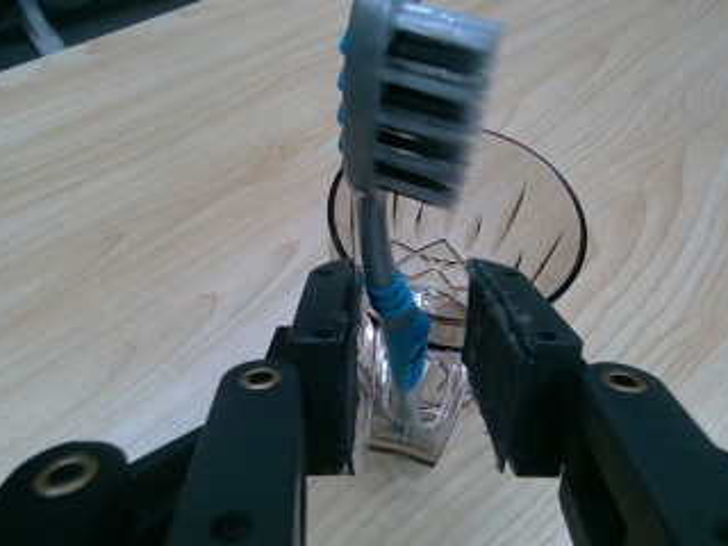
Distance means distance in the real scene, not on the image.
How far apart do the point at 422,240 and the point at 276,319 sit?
79 mm

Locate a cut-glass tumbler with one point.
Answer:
(551, 242)

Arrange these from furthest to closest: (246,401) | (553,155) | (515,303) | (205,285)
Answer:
(553,155) → (205,285) → (515,303) → (246,401)

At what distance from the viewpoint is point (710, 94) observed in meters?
0.350

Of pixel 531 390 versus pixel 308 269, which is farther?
pixel 308 269

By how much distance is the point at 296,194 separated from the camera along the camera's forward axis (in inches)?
11.04

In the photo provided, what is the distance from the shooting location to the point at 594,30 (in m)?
0.387

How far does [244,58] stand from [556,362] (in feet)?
1.111

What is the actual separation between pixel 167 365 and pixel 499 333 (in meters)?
0.180

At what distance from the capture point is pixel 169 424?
0.682 feet

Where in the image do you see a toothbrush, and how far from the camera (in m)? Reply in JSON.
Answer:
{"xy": [417, 103], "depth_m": 0.064}

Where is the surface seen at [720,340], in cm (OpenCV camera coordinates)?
(17.6, 3.3, 24.2)

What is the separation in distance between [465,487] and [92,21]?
1.736 meters

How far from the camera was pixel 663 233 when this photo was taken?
27.7cm

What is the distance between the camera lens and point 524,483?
0.202 metres

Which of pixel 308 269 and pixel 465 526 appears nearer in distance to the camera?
pixel 465 526

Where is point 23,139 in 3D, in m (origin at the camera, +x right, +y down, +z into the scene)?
(-0.203, -0.080, 0.293)

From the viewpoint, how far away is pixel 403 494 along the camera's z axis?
19.7 cm

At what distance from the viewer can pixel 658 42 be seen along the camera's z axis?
384 millimetres
